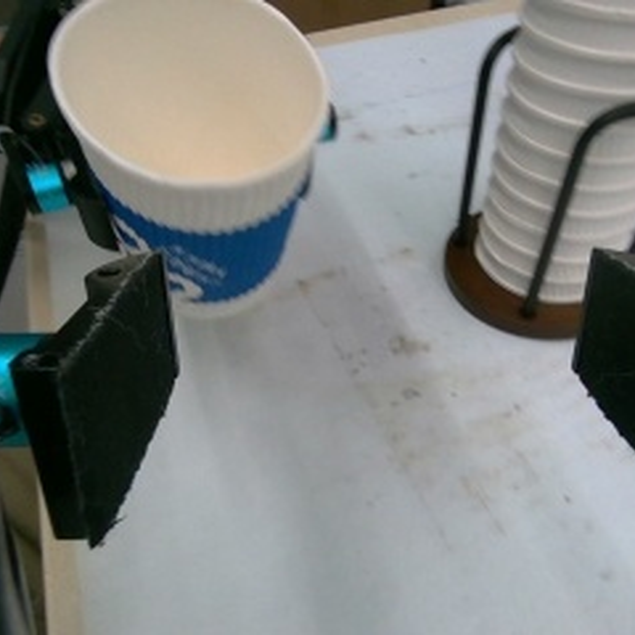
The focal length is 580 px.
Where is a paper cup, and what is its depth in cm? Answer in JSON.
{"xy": [189, 83], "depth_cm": 17.5}
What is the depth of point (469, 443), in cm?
26.2
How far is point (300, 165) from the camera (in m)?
0.15
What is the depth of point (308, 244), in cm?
36.3
